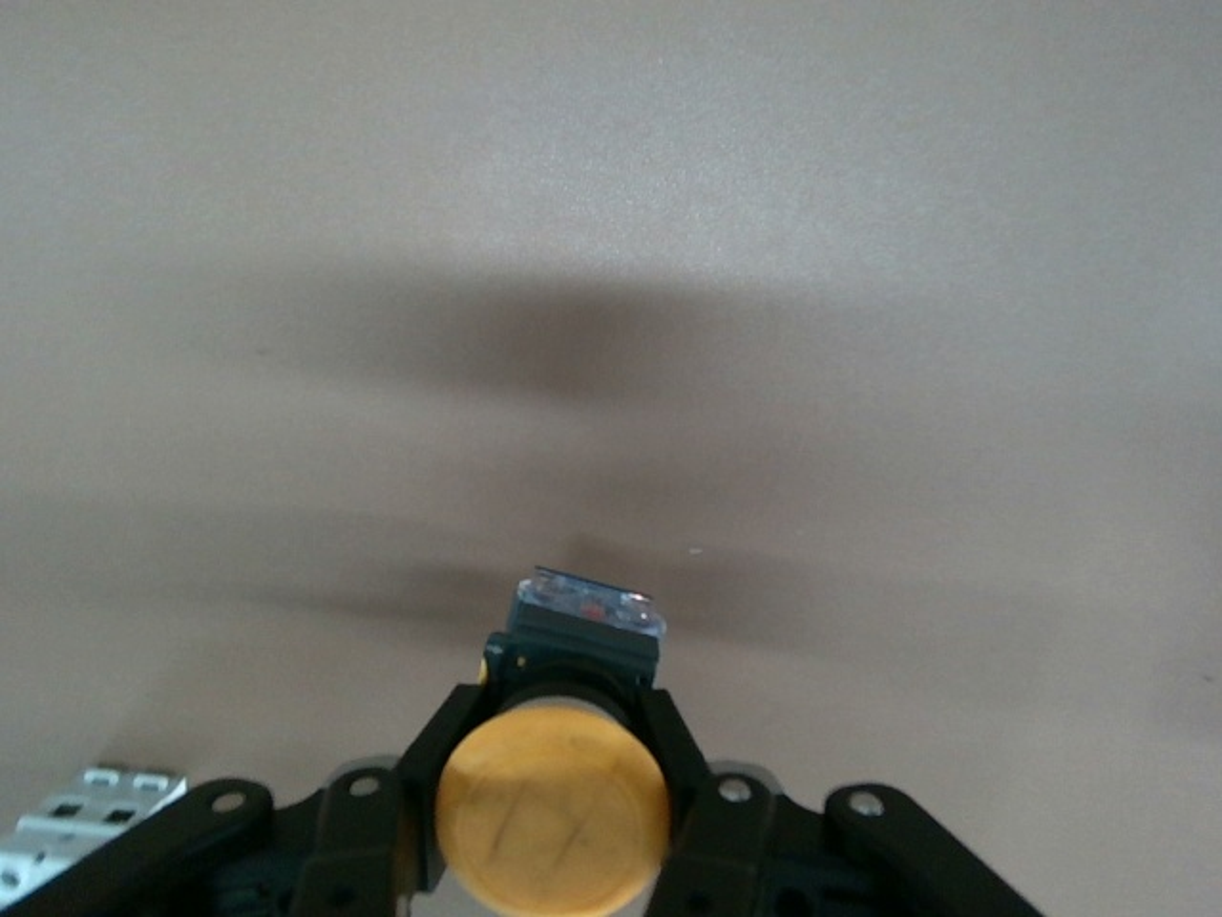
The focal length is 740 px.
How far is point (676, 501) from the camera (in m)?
0.23
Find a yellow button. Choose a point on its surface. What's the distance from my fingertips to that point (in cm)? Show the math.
Where the fingertips would meet: pixel (567, 730), depth ≈ 16.4 cm
Yellow button: pixel (554, 807), depth ≈ 11.9 cm
Forward = object depth − fingertip depth = 11.9 − 16.4 = -4.5 cm
Right of the fingertips ≈ 0.1 cm
Down from the fingertips ≈ -0.4 cm
Total distance = √(forward² + right² + down²) = √((-4.5)² + 0.1² + (-0.4)²) = 4.5 cm
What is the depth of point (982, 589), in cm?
23.7
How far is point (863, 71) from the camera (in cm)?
20.1
